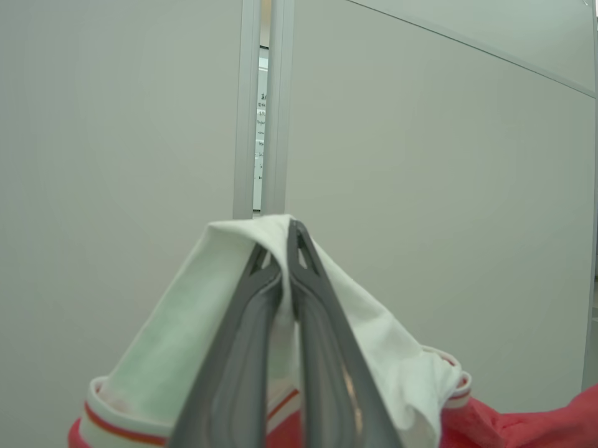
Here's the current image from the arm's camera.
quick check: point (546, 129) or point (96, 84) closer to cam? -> point (96, 84)
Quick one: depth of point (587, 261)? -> 0.809 meters
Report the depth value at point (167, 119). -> 0.402 meters
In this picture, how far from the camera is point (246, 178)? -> 0.452 meters
